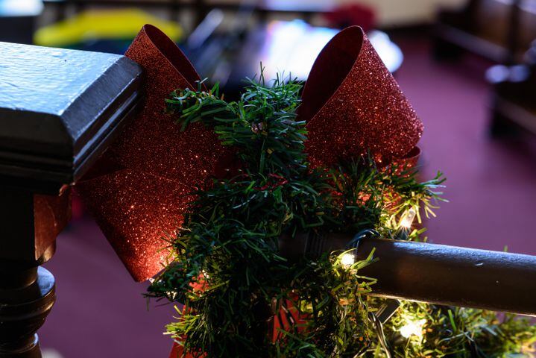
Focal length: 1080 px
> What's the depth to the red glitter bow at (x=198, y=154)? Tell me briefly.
The red glitter bow at (x=198, y=154) is at a depth of 28.7 in.
